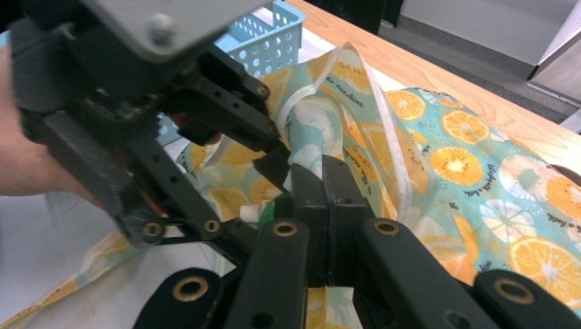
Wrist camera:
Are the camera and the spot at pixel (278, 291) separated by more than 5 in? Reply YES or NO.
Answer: NO
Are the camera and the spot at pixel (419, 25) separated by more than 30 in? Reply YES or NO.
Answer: YES
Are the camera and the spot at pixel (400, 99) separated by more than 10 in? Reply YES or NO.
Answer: YES
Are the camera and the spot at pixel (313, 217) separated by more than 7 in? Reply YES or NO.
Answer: NO
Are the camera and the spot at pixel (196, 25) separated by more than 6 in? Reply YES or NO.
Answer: NO
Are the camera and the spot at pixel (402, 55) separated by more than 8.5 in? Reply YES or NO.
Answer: YES
